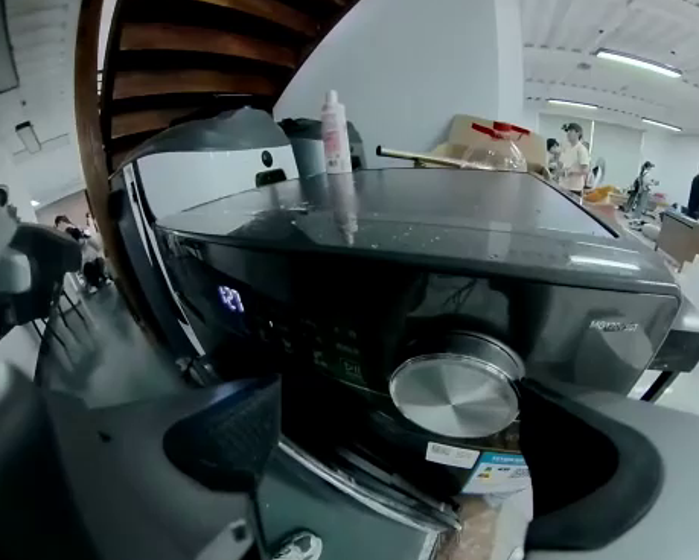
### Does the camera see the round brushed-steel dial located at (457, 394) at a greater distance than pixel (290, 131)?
no

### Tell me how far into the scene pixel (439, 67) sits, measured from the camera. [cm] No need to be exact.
99 centimetres

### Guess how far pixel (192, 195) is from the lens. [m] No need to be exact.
0.56 metres

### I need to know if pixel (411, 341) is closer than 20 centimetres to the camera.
yes

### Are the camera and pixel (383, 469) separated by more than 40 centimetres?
no

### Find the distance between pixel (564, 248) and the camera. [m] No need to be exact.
0.08 metres

